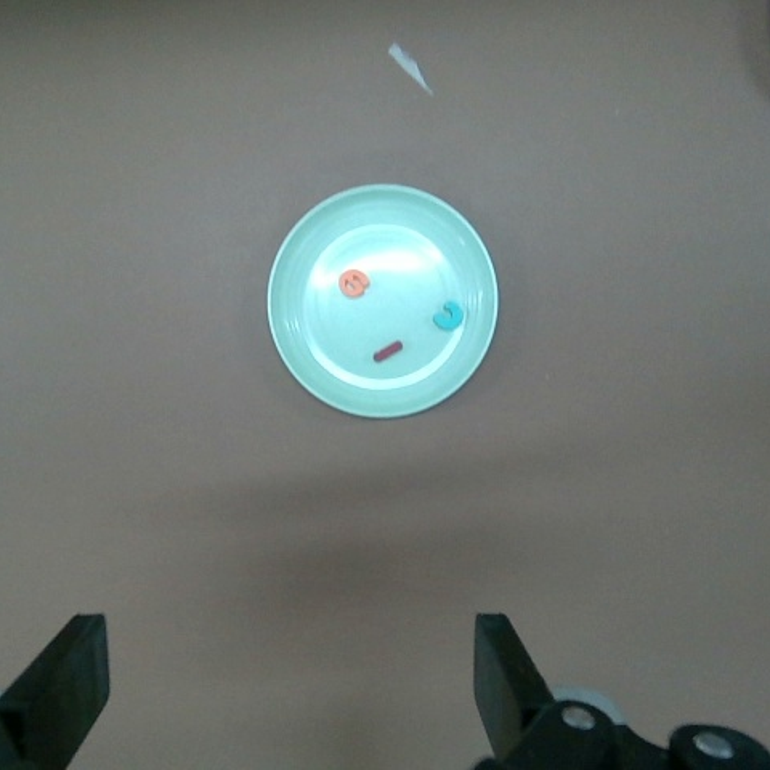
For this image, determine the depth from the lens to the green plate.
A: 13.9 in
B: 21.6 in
B
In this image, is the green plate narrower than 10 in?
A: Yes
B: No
A
